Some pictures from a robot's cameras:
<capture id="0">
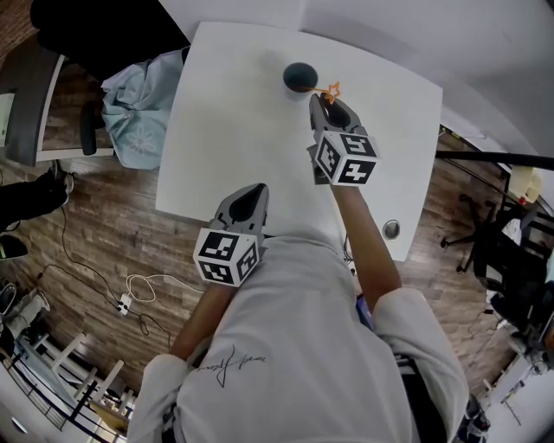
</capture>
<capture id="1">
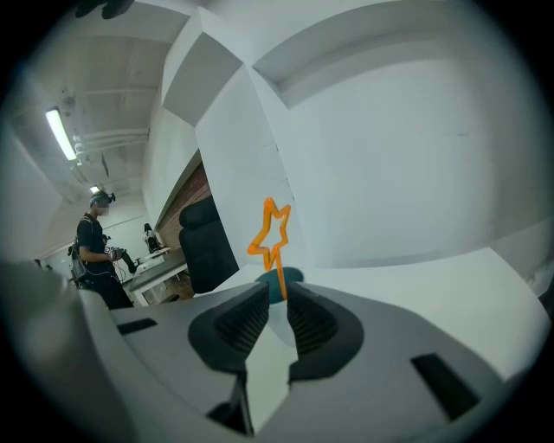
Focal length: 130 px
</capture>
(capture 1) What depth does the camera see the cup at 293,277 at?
around 18.5 cm
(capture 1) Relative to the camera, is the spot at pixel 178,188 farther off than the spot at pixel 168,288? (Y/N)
N
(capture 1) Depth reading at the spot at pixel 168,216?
around 194.5 cm
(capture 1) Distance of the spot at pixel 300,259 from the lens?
around 38.5 cm
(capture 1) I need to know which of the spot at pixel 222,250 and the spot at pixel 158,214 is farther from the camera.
the spot at pixel 158,214
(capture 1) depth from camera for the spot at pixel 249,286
around 9.6 cm
